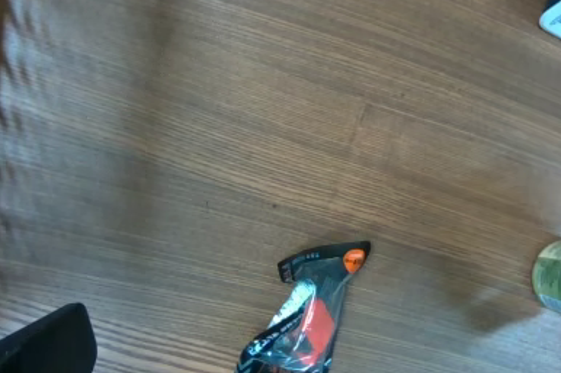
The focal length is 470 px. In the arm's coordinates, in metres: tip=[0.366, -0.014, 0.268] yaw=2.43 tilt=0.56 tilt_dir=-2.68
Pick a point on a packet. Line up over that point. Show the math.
Packet: at (281, 372)
Spot straight below the gripper: (246, 222)
Offset right in the picture ≈ 0.026 m
Offset up in the picture ≈ -0.112 m
Picture right, in the arm's axes = (cos(yaw), sin(yaw)) = (cos(2.43), sin(2.43)) = (-0.757, 0.653)
Picture up, in the arm's axes = (-sin(yaw), cos(yaw)) = (-0.653, -0.757)
Move = offset right × picture right + offset up × picture up = 0.026 × (-0.757, 0.653) + (-0.112) × (-0.653, -0.757) = (0.053, 0.102) m
New position = tip + move = (0.366, -0.014) + (0.053, 0.102) = (0.419, 0.088) m
Length of the move = √(0.053² + 0.102²) = 0.115 m
Lined up to begin with (within 0.02 m)? 0.115 ≥ 0.02, so no
